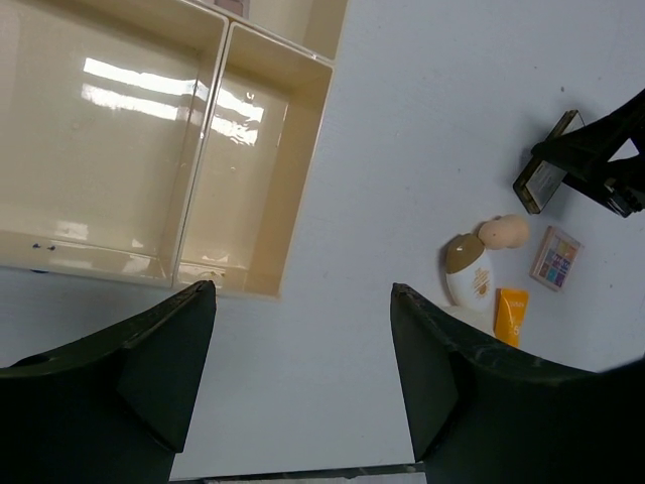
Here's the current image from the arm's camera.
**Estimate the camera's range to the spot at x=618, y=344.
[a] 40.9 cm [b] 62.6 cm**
[b]

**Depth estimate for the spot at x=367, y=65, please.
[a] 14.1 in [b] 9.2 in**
[a]

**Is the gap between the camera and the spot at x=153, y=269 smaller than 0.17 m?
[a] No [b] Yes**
[a]

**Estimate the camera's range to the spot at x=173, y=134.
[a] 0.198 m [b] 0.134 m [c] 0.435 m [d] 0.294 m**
[d]

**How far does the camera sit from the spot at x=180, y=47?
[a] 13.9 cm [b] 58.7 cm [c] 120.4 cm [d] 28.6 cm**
[d]

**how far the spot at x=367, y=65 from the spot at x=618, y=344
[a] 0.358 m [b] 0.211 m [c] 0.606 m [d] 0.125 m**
[c]

